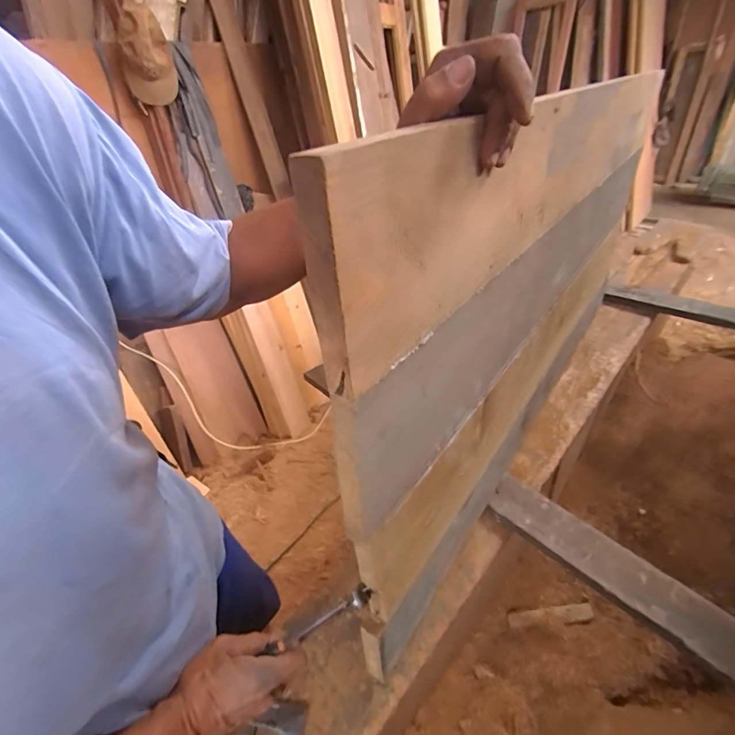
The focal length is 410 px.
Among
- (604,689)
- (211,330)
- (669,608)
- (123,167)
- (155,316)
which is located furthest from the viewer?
(211,330)

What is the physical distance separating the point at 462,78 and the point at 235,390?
1682 mm

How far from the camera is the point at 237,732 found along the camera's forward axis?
0.506 m

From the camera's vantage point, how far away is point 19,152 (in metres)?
0.198

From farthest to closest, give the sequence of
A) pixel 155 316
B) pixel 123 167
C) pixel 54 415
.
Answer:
pixel 155 316
pixel 123 167
pixel 54 415

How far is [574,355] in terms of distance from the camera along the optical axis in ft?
3.577

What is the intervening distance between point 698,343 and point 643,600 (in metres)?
2.237

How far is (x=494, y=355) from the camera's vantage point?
50.2cm

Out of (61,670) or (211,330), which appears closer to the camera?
(61,670)

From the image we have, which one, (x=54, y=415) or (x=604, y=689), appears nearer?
(x=54, y=415)

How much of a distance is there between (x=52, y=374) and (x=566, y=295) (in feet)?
2.513

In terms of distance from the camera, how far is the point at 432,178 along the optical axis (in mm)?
261

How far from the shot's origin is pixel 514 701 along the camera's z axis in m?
0.866

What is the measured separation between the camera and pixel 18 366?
0.663 ft

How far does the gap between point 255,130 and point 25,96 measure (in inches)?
73.97

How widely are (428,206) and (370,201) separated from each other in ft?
0.219

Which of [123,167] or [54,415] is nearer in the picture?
[54,415]

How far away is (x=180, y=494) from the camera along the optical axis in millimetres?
498

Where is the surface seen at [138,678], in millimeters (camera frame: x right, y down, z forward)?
(-205, 277, 366)

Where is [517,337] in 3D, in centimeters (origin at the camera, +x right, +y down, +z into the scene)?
(20.6, -4.1, 56.2)

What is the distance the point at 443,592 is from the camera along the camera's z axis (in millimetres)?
625

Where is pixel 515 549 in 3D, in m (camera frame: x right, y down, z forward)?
(0.357, 0.441, 0.993)

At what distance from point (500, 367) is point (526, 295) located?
9.9 cm
